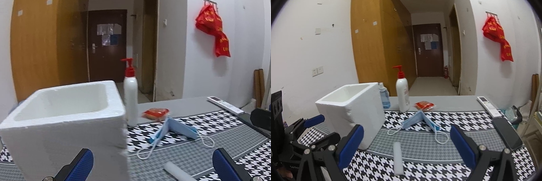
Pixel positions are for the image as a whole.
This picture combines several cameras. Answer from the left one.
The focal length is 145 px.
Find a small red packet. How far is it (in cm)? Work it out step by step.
Pixel: (156, 113)
Opposite edges: (142, 114), (167, 115)
Size in the image = sqrt((167 - 142)^2 + (115 - 114)^2) = 25 px
True size ≈ 8.5 cm
Depth = focal length * true size / size in the image = 145 * 8.5 / 25 = 49.3 cm
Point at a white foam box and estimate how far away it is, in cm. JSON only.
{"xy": [67, 138], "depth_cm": 13.4}
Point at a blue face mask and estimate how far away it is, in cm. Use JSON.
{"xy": [182, 129], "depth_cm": 37.8}
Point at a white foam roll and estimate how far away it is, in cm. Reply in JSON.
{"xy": [186, 179], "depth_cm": 23.8}
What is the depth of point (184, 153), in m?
0.323
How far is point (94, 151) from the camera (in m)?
0.152
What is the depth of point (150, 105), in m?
0.585
